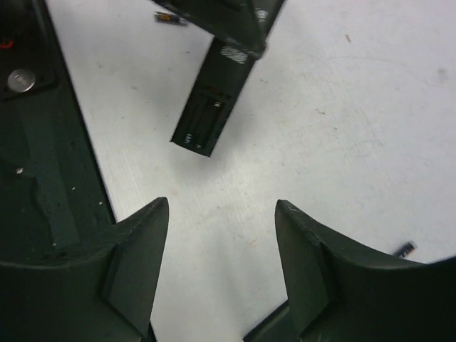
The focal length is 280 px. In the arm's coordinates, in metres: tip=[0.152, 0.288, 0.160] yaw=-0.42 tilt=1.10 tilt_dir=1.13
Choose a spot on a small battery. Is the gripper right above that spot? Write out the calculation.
Small battery: at (167, 18)
Going straight down, the gripper lands at: (218, 220)
Error right in the picture ≈ -0.067 m
Error up in the picture ≈ 0.251 m
Picture right, in the arm's axes = (cos(yaw), sin(yaw)) = (cos(-0.42), sin(-0.42)) = (0.913, -0.408)
Picture up, in the arm's axes = (-sin(yaw), cos(yaw)) = (0.408, 0.913)
Move = error right · picture right + error up · picture up = -0.067 · (0.913, -0.408) + 0.251 · (0.408, 0.913) = (0.041, 0.256) m
New position = tip + move = (0.152, 0.288) + (0.041, 0.256) = (0.193, 0.544) m
Length of the move = √(0.041² + 0.256²) = 0.259 m
Lined up (within 0.02 m)? 0.259 ≥ 0.02, so no
